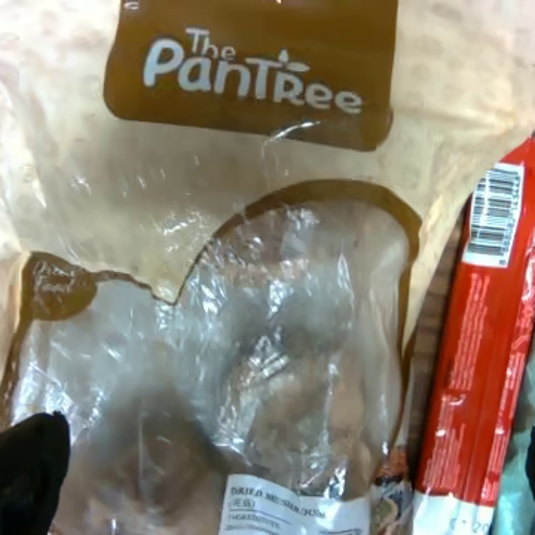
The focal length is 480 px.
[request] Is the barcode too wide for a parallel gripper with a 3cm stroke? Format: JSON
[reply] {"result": false}
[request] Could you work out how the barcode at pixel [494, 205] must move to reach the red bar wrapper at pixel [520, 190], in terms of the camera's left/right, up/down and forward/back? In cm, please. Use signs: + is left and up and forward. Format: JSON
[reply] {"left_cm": -0.9, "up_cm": 0.5, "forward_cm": 0.1}
